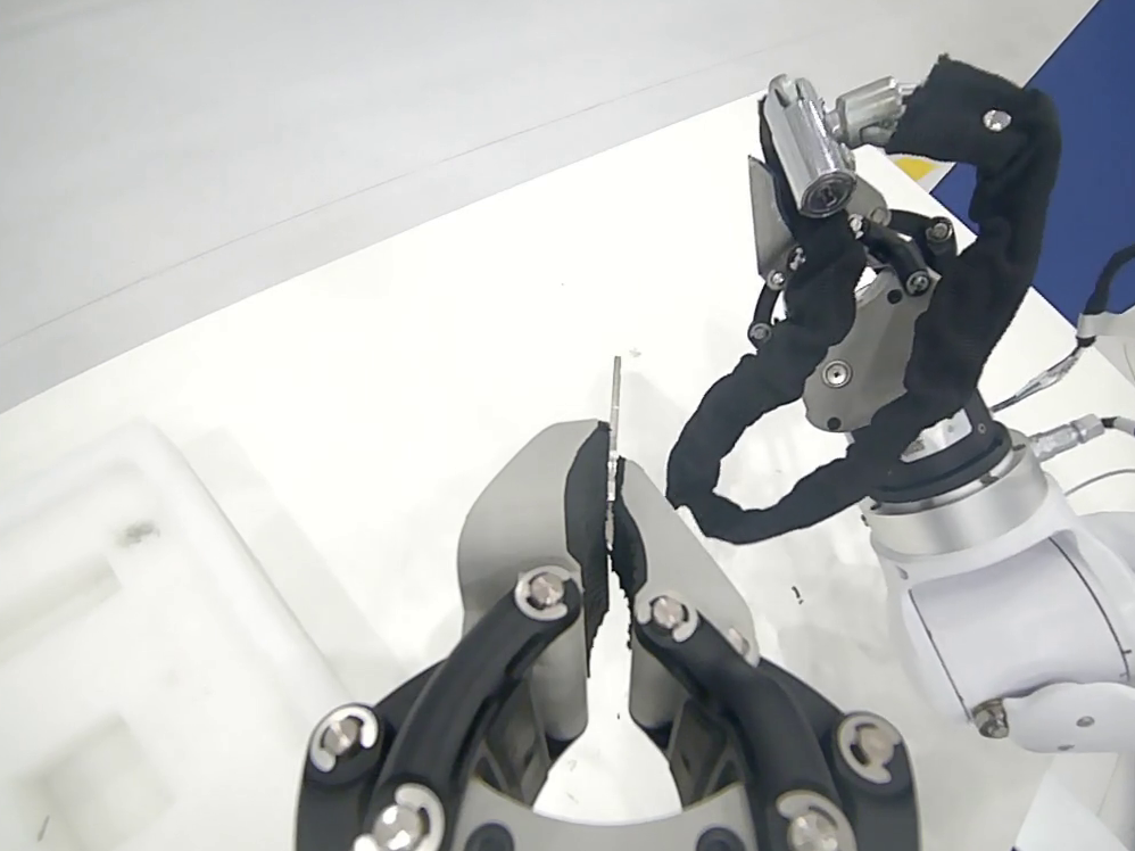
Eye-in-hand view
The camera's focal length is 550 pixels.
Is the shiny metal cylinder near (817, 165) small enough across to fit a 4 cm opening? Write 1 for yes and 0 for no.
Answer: 1
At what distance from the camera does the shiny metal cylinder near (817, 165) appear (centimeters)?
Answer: 16.6
